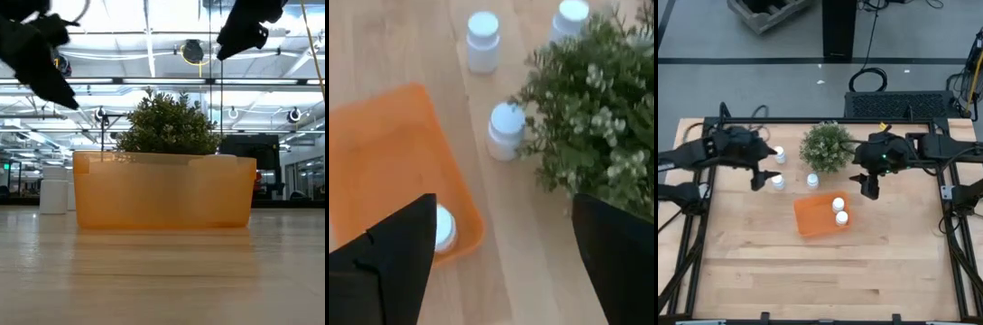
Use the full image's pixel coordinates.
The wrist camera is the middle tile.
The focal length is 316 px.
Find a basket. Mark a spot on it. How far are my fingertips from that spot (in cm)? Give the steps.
Where the fingertips would meet: at (503, 205), depth: about 10.9 cm
Basket: at (394, 165), depth: about 36.9 cm
Ahead = object depth - fingertip depth = 36.9 - 10.9 = 26.0 cm
Right of the fingertips: about -10.3 cm
Down from the fingertips: about -0.3 cm
Total distance = sqrt(ahead^2 + right^2 + down^2) = sqrt(26.0^2 + (-10.3)^2 + (-0.3)^2) = 28.0 cm
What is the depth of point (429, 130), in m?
0.387
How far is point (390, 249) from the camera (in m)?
0.066
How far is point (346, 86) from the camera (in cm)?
41.2
